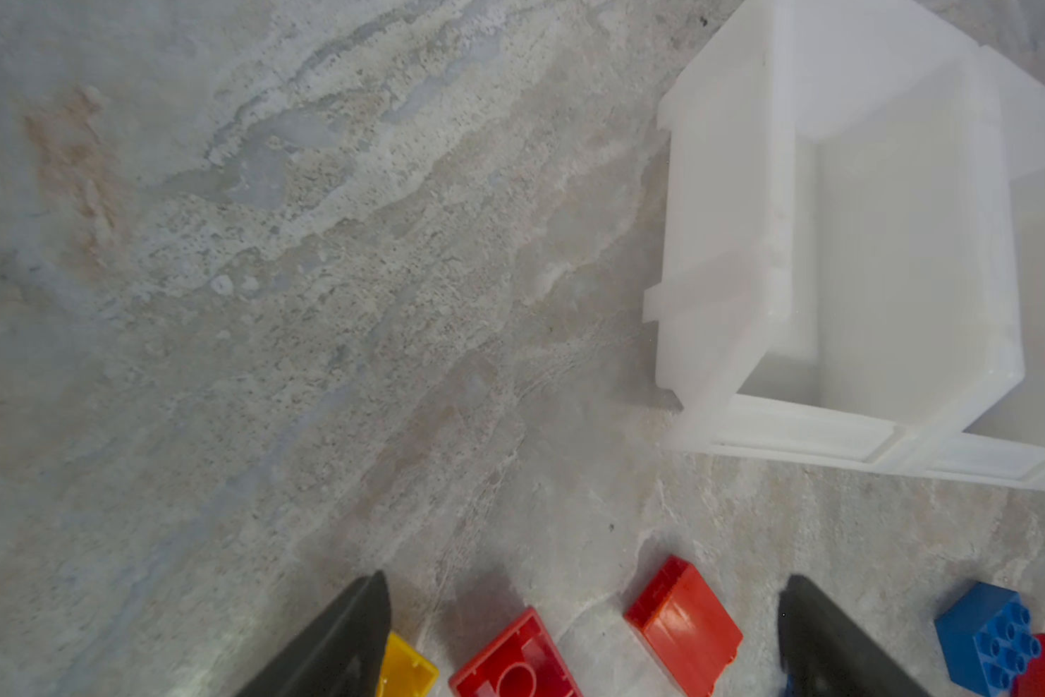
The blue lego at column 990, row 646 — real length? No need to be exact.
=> Roughly 5 cm
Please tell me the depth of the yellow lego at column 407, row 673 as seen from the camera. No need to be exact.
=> Roughly 14 cm
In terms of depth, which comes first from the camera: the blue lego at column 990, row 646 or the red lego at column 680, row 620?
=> The red lego
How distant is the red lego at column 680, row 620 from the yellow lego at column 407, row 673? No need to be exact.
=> Roughly 10 cm
